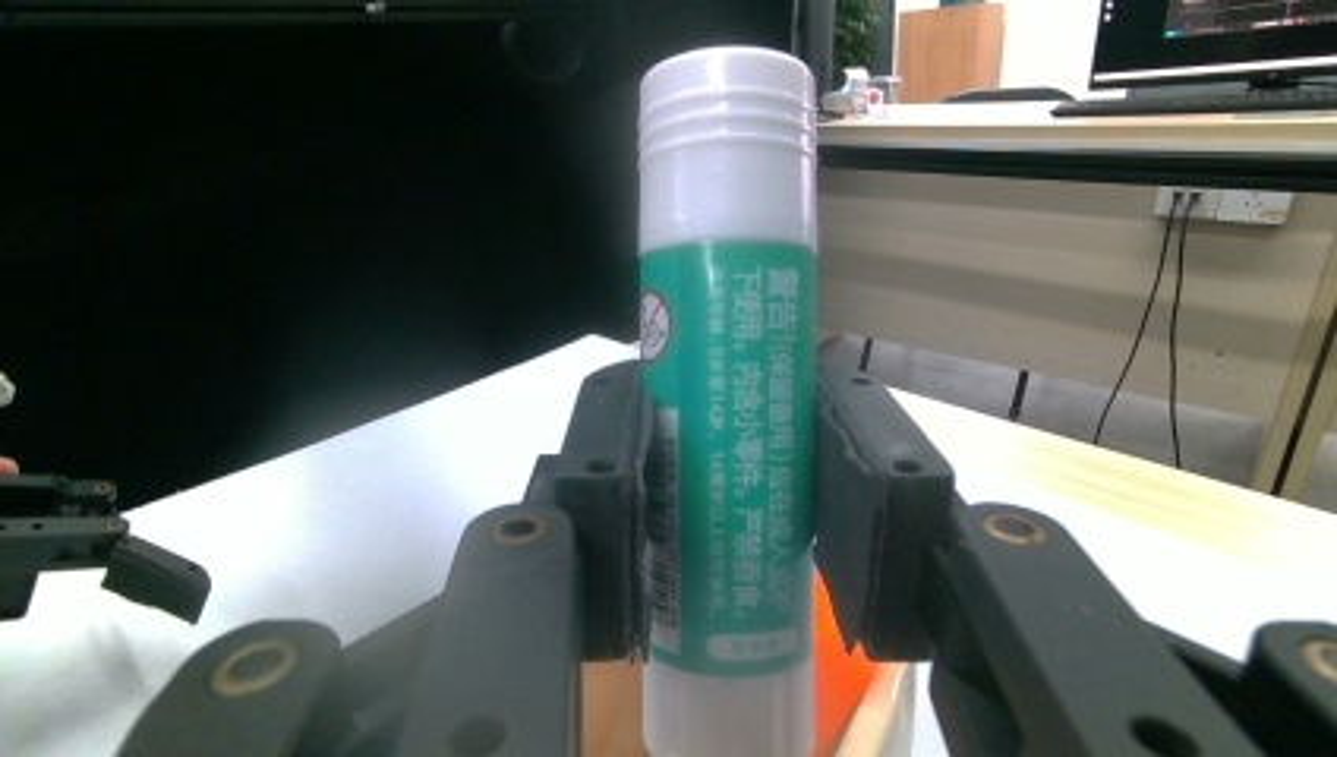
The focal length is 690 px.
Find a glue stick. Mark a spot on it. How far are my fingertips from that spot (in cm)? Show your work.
Where the fingertips would meet: pixel (721, 417), depth ≈ 11.2 cm
Glue stick: pixel (726, 96), depth ≈ 8.7 cm
Ahead = object depth - fingertip depth = 8.7 - 11.2 = -2.5 cm
Right of the fingertips ≈ -0.1 cm
Down from the fingertips ≈ -4.2 cm
Total distance = sqrt(ahead^2 + right^2 + down^2) = sqrt((-2.5)^2 + (-0.1)^2 + (-4.2)^2) = 4.9 cm
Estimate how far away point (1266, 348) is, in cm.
111.3
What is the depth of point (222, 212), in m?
0.950
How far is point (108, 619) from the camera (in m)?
0.330
